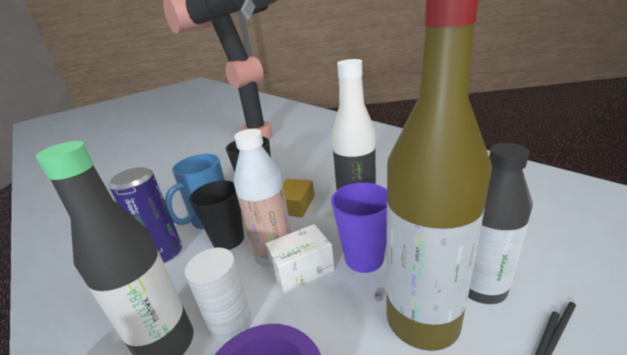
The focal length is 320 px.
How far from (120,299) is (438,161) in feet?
0.916

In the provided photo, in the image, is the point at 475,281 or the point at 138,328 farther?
the point at 475,281

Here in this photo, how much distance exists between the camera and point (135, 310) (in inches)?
11.24

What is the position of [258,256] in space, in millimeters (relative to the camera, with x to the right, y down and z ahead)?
(-73, 104, 429)

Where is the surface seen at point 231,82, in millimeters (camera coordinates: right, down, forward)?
(-190, -221, 751)

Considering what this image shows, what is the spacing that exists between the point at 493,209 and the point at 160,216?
39.3 cm

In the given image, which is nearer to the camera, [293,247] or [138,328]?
[138,328]

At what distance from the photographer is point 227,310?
12.70 inches

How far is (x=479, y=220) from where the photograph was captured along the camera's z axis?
9.68 inches

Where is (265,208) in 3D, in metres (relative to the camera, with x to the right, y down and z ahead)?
(-0.058, 0.037, 0.386)

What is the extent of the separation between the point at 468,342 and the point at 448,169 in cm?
20.1

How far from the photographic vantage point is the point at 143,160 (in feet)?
2.602

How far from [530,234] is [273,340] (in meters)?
0.362

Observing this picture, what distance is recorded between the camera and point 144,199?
408 millimetres

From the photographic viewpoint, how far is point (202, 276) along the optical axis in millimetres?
305

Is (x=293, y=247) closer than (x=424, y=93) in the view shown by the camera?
No

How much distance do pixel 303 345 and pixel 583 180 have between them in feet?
1.736

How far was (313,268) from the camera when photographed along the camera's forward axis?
0.395 metres

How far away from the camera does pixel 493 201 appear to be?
29.4cm

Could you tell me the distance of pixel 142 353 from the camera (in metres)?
0.312

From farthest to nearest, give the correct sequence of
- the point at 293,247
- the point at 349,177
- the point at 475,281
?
the point at 349,177, the point at 293,247, the point at 475,281

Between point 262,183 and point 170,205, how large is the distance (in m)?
0.181

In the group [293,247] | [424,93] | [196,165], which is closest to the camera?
[424,93]
